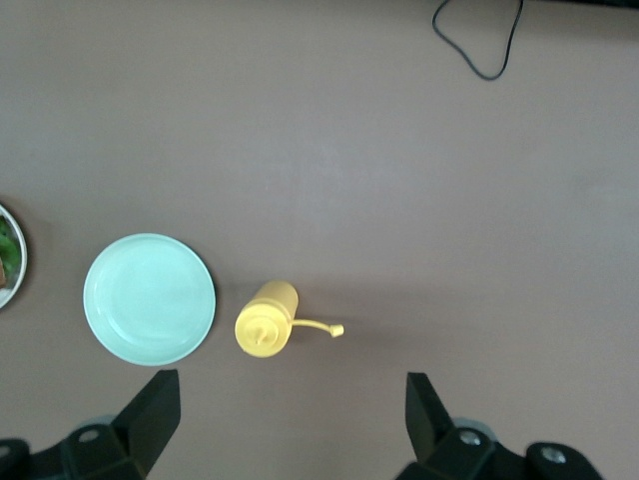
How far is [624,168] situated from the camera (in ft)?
1.92

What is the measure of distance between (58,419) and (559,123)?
0.91 meters

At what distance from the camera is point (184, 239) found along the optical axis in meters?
0.59

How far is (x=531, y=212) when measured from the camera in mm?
589

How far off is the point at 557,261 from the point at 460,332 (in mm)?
186

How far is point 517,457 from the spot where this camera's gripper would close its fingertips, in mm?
87

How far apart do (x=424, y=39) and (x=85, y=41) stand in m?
0.51

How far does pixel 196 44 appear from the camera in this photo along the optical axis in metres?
0.57

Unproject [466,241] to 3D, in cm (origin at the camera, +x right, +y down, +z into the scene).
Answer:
(22.2, 0.0, 59.2)

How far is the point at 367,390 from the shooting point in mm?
607

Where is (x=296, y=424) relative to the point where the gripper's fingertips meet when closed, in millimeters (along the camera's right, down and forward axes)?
(-30, 230, 447)

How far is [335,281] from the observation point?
59.6cm

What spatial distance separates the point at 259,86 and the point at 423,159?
0.891 feet

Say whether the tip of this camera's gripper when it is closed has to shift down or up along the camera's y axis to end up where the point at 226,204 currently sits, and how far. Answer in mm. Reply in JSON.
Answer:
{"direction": "up", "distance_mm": 116}

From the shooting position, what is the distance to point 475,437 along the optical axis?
0.342 ft

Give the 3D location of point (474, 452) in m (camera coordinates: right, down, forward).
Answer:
(0.039, 0.054, 0.099)

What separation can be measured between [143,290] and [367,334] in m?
0.35

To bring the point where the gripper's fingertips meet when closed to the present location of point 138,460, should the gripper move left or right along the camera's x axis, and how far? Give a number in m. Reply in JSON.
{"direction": "left", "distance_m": 0.045}

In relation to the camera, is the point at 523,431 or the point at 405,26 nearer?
the point at 405,26

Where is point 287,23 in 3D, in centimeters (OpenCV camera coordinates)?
(-5.2, -32.5, 57.3)

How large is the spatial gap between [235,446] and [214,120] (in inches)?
20.13

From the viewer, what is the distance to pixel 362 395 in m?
0.61

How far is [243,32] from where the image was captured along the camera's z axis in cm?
57.4
